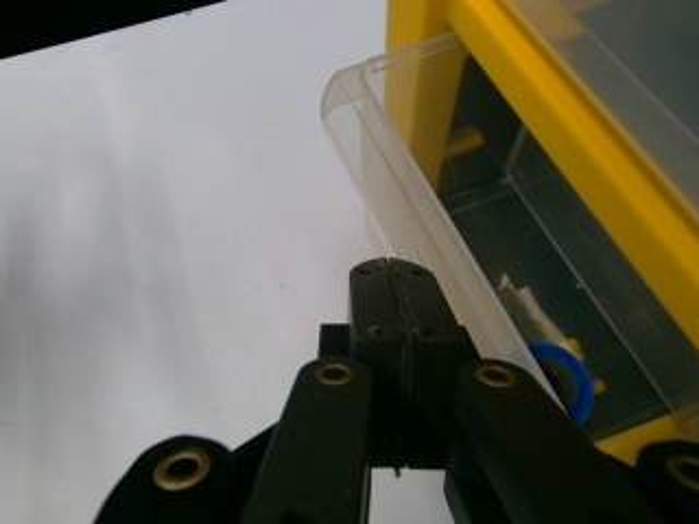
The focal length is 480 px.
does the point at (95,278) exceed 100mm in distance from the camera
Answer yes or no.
Yes.
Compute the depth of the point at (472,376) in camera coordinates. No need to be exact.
Approximately 69mm.
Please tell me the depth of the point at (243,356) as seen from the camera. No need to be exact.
Approximately 200mm.
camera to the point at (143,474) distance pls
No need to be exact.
Approximately 53mm.
